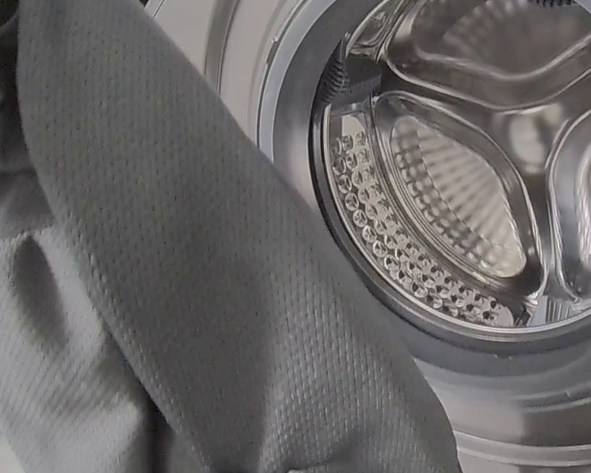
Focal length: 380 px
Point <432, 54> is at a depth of 47cm.
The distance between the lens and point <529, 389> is 21cm.
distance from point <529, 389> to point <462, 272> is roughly 32cm
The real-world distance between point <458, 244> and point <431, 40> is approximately 29cm.
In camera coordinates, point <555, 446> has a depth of 21cm.
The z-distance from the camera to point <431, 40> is 46cm.
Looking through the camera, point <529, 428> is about 22cm away.
